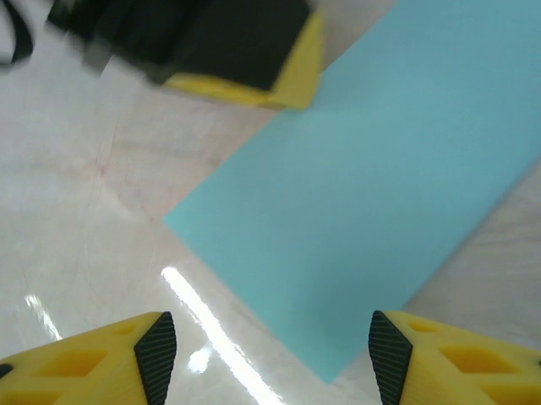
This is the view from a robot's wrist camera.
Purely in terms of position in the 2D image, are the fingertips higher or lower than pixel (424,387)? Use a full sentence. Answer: In the 2D image, the fingertips appear higher than pixel (424,387).
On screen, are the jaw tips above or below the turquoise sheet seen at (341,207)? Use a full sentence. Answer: In the camera image, the jaw tips are below the turquoise sheet seen at (341,207).
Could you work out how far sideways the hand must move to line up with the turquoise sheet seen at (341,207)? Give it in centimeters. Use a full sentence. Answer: Measured left/right from the fingertips, the turquoise sheet seen at (341,207) sits 3.3cm to the right.
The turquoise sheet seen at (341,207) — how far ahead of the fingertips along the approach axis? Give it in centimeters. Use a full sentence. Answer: The along-axis distance from the fingertips to the turquoise sheet seen at (341,207) works out to 7.0cm.
